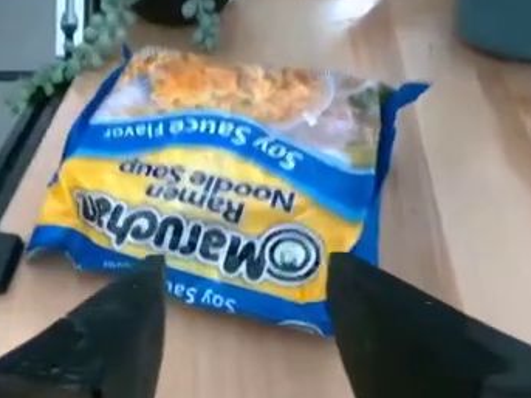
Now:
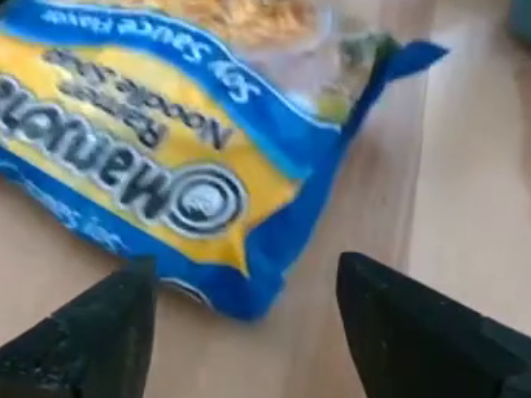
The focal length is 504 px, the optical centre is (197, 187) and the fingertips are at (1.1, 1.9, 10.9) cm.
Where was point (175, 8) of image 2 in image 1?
[208, 101]
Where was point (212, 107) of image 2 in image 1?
[271, 179]
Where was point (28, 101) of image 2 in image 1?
[125, 210]
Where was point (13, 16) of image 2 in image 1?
[82, 141]
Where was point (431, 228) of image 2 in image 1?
[457, 226]
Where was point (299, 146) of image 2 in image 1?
[349, 193]
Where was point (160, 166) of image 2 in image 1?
[247, 236]
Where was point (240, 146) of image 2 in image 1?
[304, 205]
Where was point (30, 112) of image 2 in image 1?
[129, 218]
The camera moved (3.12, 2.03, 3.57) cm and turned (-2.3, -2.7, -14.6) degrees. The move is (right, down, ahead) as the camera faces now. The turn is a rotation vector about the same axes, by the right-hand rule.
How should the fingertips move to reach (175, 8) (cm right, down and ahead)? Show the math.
Match in image 1: (208, 101)
Lens distortion: small
With the camera's turn undone = (208, 101) rotated by (2.3, 2.7, 14.6) degrees = (256, 89)
Parallax in x = 256 - 175 = 81 px
Pixels from centre = 256 - 197 = 59 px
Depth = (focal length · move right - pixels from centre · move ahead) / parallax = (504 · 3.12 - 59 · 3.57) / 81 = (1572.48 - 210.63) / 81 = 1361.85 / 81 = 16.8 cm
Right of the camera = (x - centre x) · depth / focal length = (175 - 197) · 16.8 / 504 = -0.7 cm
Down from the camera = (y - centre y) · depth / focal length = (8 - 187) · 16.8 / 504 = -6.0 cm
Offset = (right, down, depth) - fingertips = (-0.7, -6.0, 16.8) - (1.1, 1.9, 10.9) = (-1.8, -7.9, 5.9) cm
Is that point where the fingertips would close? no
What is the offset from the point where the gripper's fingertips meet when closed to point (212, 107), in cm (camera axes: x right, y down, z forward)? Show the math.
Match in image 1: (271, 179)
Lens distortion: small
With the camera's turn undone = (271, 179) rotated by (2.3, 2.7, 14.6) degrees = (297, 181)
Parallax in x = 297 - 212 = 85 px
Pixels from centre = 297 - 197 = 100 px
Depth = (focal length · move right - pixels from centre · move ahead) / parallax = (504 · 3.12 - 100 · 3.57) / 85 = (1572.48 - 357) / 85 = 1215.48 / 85 = 14.3 cm
Right of the camera = (x - centre x) · depth / focal length = (212 - 197) · 14.3 / 504 = 0.4 cm
Down from the camera = (y - centre y) · depth / focal length = (107 - 187) · 14.3 / 504 = -2.3 cm
Offset = (right, down, depth) - fingertips = (0.4, -2.3, 14.3) - (1.1, 1.9, 10.9) = (-0.7, -4.2, 3.4) cm
Is that point where the fingertips would close? no
